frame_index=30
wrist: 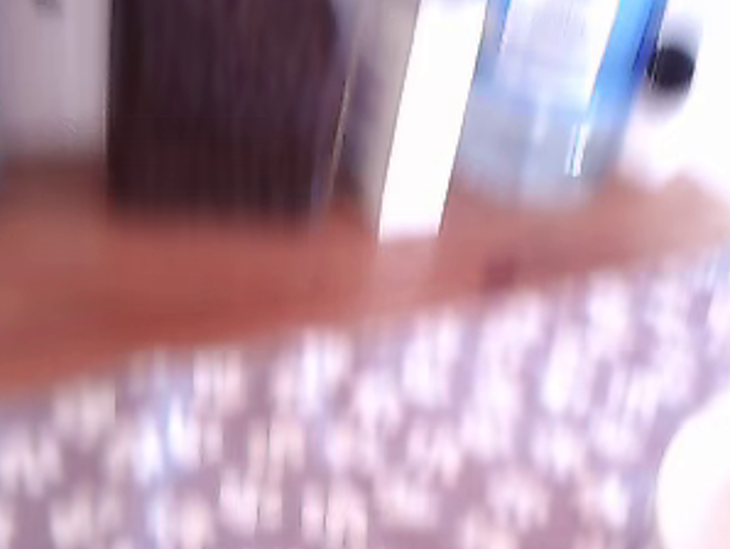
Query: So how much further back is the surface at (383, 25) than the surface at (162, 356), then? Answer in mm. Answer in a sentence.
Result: Compared with the surface at (162, 356), the surface at (383, 25) is farther from the lens by 203 mm.
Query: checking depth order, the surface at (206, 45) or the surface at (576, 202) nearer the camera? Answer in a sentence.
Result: Of the two, the surface at (206, 45) and the surface at (576, 202), the one nearest the camera is the surface at (206, 45).
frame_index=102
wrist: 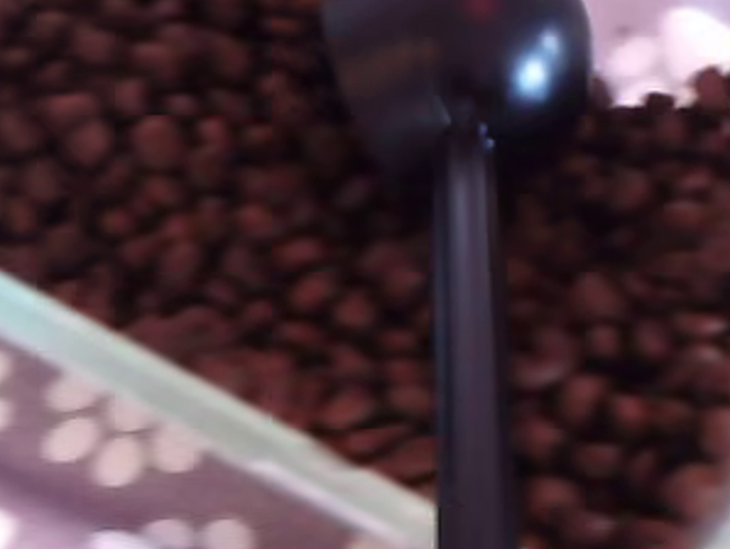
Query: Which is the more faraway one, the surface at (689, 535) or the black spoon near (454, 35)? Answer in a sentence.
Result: In terms of distance to the camera, between the surface at (689, 535) and the black spoon near (454, 35) the larger belongs to the black spoon near (454, 35).
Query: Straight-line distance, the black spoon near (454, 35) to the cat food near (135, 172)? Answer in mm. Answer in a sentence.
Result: distance from the black spoon near (454, 35) to the cat food near (135, 172) is roughly 65 mm
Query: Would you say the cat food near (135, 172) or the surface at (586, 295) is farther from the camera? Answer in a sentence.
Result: Comparing the cat food near (135, 172) with the surface at (586, 295), the object at greater depth is the cat food near (135, 172).
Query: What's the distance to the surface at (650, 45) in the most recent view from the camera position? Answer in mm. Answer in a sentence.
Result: From the lens, the surface at (650, 45) in the most recent view is about 258 mm away.
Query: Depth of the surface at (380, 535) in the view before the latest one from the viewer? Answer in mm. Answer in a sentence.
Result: The surface at (380, 535) in the view before the latest one is at a depth of 557 mm.
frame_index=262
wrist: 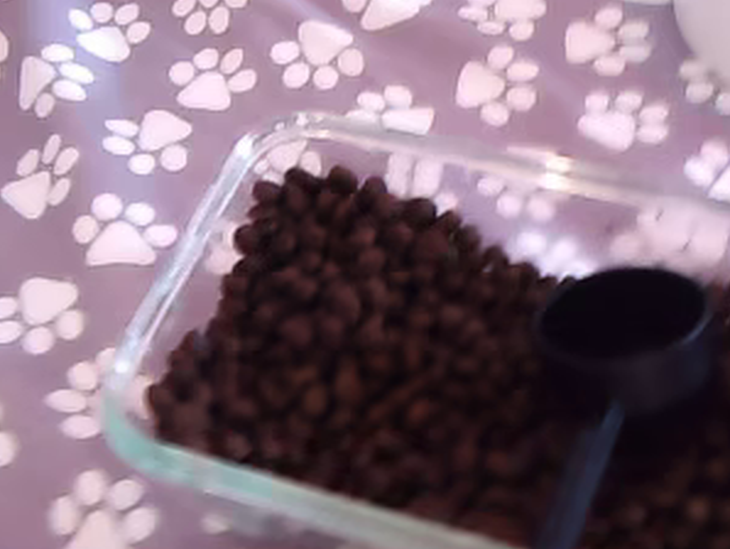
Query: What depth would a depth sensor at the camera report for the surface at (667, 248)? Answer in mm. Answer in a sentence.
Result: The surface at (667, 248) lies at roughly 359 mm from the camera.
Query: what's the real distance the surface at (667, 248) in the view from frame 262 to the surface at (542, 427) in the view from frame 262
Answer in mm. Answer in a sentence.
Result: The vector from the surface at (667, 248) in the view from frame 262 to the surface at (542, 427) in the view from frame 262 has a length of 94 mm.
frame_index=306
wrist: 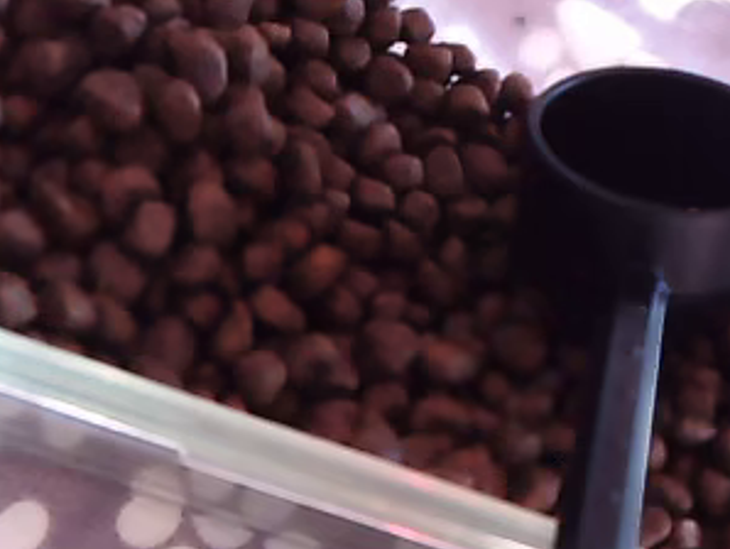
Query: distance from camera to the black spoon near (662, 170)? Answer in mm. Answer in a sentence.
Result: The camera is separated from the black spoon near (662, 170) by 197 mm.
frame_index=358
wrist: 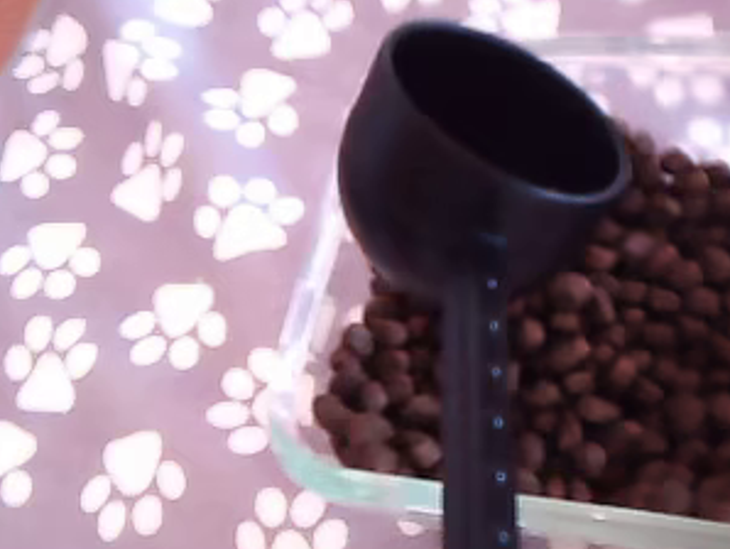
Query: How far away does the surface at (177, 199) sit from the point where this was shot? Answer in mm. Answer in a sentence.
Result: From where the picture was taken, the surface at (177, 199) is about 364 mm away.
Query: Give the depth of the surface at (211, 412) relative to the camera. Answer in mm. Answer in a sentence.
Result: The surface at (211, 412) has a depth from the camera of 324 mm.
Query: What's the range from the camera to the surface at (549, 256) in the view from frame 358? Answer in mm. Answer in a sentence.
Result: The estimated depth of the surface at (549, 256) in the view from frame 358 from the camera is 179 mm.
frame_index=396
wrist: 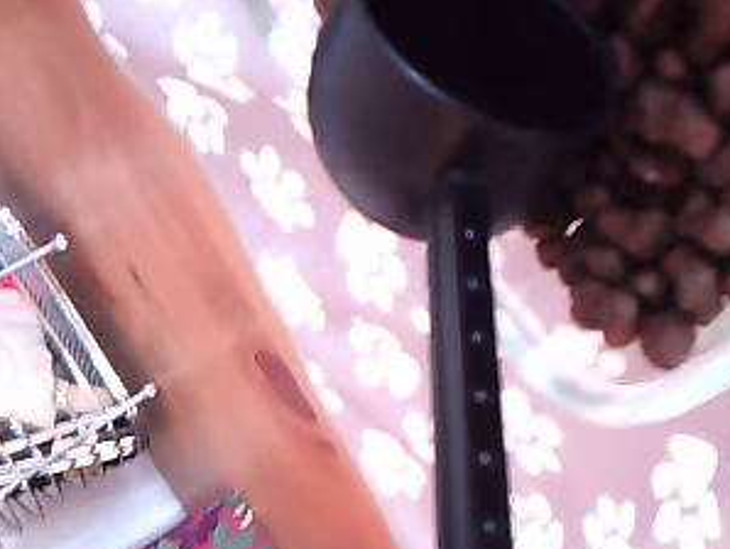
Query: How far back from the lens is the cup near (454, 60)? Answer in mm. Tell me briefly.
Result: The depth of the cup near (454, 60) is 179 mm.
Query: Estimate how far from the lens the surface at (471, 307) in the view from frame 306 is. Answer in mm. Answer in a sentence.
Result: The surface at (471, 307) in the view from frame 306 has a depth from the camera of 195 mm.
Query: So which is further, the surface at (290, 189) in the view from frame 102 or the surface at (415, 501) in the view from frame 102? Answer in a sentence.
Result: Of the surface at (290, 189) in the view from frame 102 and the surface at (415, 501) in the view from frame 102, the one with the larger depth is the surface at (290, 189) in the view from frame 102.
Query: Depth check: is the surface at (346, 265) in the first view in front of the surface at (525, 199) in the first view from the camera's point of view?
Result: Yes.
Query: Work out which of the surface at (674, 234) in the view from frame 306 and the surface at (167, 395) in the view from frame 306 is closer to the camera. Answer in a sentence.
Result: Measured from the camera, the closer of the surface at (674, 234) in the view from frame 306 and the surface at (167, 395) in the view from frame 306 is the surface at (167, 395) in the view from frame 306.
